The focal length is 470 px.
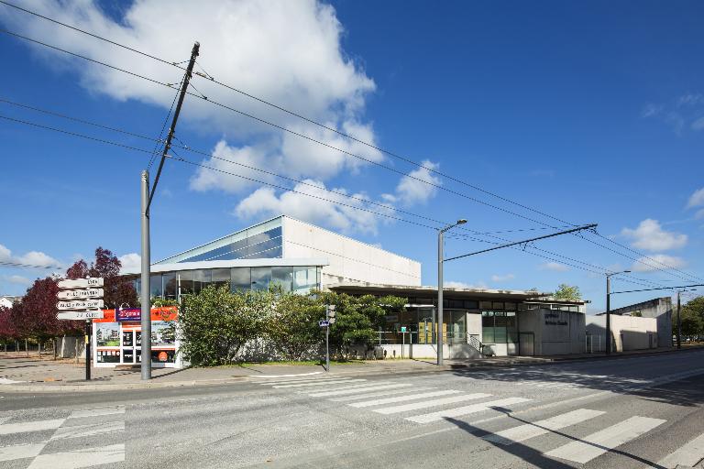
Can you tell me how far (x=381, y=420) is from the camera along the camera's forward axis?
32.5 ft

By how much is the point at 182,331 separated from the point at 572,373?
62.8 ft

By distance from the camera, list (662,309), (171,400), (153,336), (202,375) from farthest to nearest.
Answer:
(662,309)
(153,336)
(202,375)
(171,400)

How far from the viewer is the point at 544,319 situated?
38.0m

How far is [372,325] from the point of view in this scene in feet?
88.0

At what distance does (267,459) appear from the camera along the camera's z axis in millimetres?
7137

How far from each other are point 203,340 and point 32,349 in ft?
182

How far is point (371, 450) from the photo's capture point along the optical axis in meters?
7.63

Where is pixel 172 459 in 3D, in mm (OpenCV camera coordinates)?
(-2730, 3429, 7133)

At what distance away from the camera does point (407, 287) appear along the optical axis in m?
30.2

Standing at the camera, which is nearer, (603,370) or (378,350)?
(603,370)

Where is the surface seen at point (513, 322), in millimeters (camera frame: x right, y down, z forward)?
(13349, 7298, 38625)

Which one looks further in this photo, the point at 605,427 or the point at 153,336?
the point at 153,336

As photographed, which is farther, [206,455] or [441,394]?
[441,394]

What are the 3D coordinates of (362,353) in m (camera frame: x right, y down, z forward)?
(0.66, 7.39, 29.16)

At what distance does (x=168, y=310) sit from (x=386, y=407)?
15746 mm

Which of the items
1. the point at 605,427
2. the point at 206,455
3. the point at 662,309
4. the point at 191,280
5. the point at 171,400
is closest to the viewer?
the point at 206,455

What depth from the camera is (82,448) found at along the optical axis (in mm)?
7719

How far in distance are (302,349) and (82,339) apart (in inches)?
657

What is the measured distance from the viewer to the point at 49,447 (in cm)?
774

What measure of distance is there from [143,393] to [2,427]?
5.24 metres

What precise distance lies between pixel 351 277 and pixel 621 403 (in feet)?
114

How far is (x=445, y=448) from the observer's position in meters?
7.80
